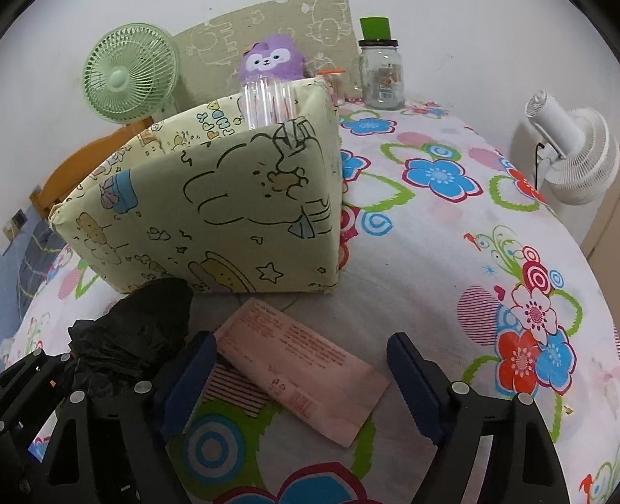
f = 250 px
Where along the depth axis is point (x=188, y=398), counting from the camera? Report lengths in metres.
0.073
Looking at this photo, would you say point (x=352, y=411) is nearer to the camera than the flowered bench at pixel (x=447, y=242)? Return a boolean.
True
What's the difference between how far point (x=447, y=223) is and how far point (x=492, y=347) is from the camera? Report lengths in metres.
0.069
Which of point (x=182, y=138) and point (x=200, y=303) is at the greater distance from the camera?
point (x=182, y=138)
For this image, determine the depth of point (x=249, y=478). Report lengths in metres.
0.078
